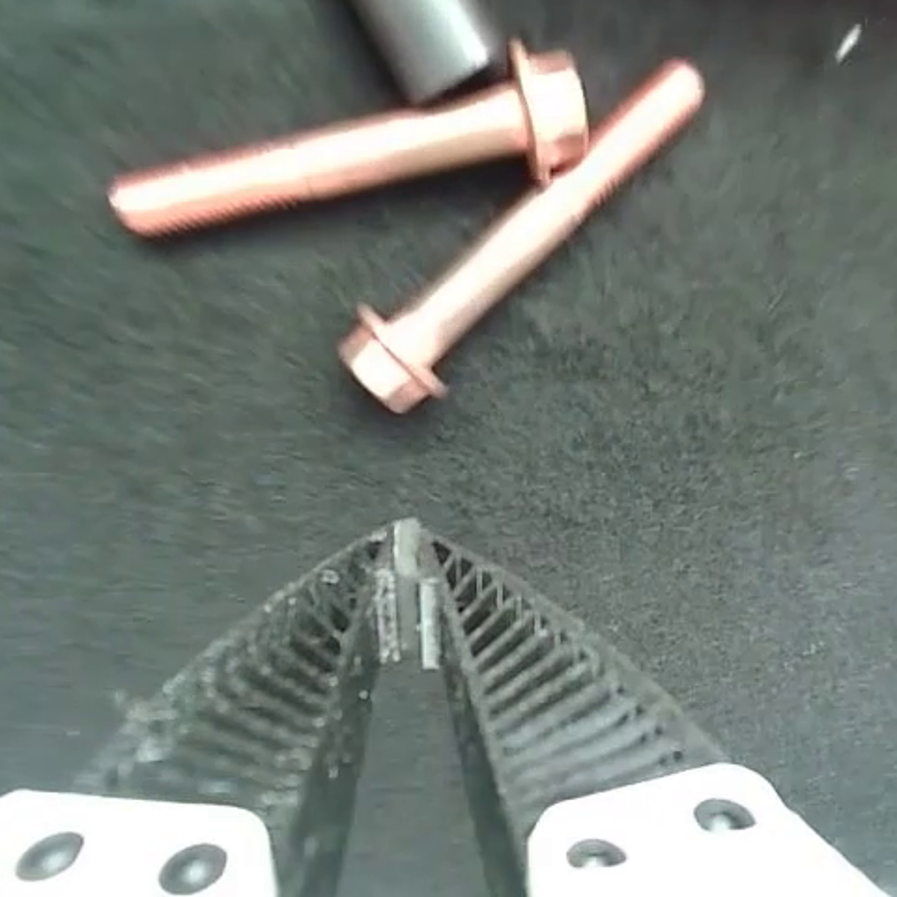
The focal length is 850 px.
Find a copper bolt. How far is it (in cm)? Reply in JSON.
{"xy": [533, 116], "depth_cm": 13.7}
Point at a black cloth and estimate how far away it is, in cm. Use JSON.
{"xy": [778, 428], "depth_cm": 16.7}
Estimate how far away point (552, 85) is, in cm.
13.6
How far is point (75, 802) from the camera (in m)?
0.074
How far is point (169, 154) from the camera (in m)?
0.143
